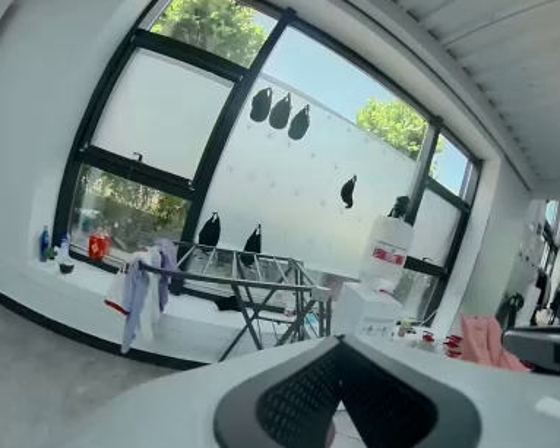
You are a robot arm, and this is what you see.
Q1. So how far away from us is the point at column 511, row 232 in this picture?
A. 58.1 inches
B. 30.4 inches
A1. A

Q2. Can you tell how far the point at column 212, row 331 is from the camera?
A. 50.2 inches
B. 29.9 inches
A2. A

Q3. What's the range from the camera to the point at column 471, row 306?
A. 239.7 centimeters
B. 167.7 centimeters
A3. B

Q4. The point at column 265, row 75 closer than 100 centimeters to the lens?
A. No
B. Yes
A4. A

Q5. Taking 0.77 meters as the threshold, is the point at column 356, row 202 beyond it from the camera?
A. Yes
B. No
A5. A

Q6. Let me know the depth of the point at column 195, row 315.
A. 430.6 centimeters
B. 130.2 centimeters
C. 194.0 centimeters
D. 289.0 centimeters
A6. B

